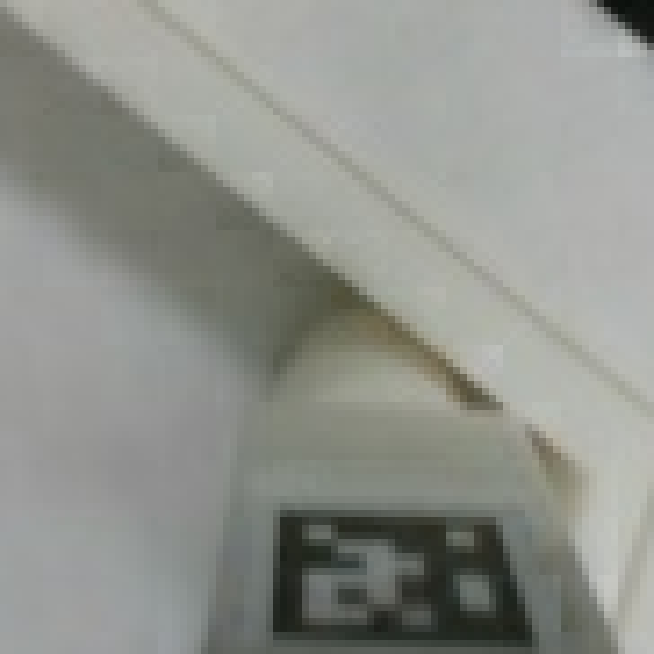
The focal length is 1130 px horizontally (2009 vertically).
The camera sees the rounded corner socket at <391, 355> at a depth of 14 centimetres.
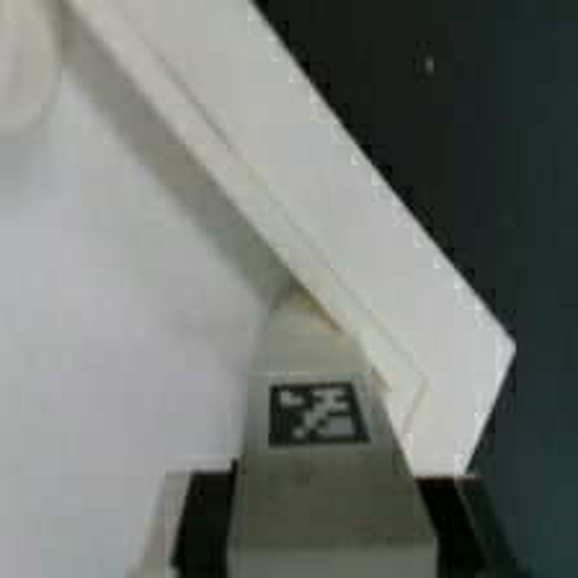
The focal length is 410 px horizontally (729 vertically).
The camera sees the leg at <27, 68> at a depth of 12 centimetres.
